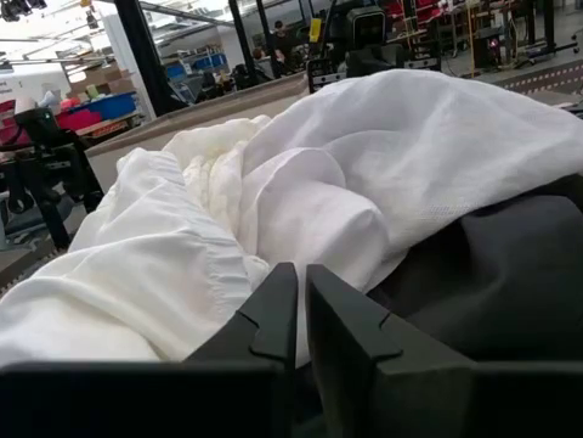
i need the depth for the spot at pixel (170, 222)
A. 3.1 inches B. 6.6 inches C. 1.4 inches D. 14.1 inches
B
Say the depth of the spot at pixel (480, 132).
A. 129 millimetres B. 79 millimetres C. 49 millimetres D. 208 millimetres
D
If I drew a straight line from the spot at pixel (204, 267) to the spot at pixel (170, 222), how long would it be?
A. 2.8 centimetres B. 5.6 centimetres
A
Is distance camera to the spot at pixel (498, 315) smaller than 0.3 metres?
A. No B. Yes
B
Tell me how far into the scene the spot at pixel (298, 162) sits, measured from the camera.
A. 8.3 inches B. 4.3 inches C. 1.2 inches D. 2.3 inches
A
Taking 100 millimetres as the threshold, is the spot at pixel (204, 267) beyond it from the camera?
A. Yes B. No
A
